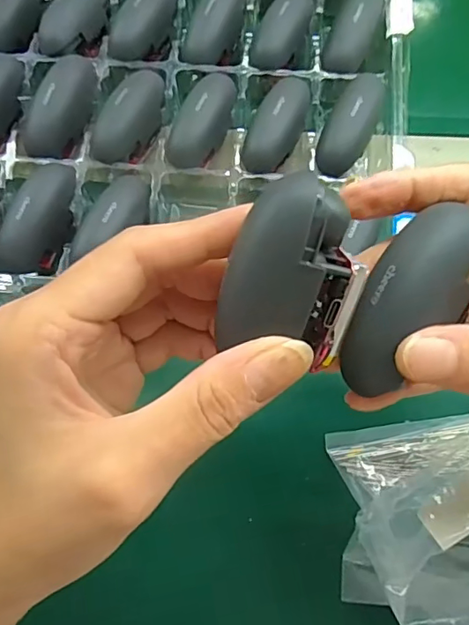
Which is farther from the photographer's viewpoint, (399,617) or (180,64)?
(180,64)

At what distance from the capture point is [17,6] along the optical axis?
32.0cm

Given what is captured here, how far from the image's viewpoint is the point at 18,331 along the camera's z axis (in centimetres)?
13.7

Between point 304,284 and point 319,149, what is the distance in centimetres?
17.6

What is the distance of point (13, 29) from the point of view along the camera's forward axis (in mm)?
321

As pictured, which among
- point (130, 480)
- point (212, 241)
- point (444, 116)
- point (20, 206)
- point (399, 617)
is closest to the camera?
point (130, 480)

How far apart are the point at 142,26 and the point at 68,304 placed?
9.47 inches

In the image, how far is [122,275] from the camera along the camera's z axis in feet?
0.486

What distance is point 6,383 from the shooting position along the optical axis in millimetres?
137

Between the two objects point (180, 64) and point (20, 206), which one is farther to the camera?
point (180, 64)

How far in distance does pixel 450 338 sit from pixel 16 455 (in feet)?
0.416

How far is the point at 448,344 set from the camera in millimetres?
152

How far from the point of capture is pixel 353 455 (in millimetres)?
275

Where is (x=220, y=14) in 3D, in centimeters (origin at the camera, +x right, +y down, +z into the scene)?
(-0.8, -17.9, 31.5)

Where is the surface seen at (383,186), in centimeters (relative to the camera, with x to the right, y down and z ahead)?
(4.8, -4.0, 16.8)

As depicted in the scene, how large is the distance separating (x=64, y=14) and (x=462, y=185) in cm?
27.2

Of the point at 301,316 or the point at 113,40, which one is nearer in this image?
the point at 301,316

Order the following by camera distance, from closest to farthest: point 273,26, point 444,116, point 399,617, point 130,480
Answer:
point 130,480, point 399,617, point 273,26, point 444,116

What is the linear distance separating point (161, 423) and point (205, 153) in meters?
0.204

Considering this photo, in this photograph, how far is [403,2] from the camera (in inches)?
12.53

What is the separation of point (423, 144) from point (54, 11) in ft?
0.792

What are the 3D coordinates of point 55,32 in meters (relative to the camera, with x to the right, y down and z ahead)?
(-0.108, -0.169, 0.314)

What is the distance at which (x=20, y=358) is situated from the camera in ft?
0.448
